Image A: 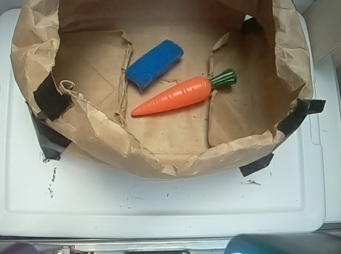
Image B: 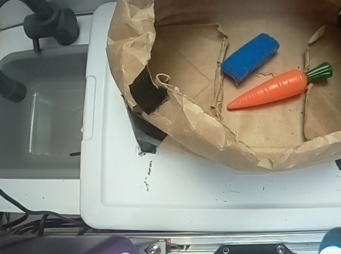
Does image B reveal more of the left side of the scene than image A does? Yes.
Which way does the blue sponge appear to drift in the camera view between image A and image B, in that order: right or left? Right.
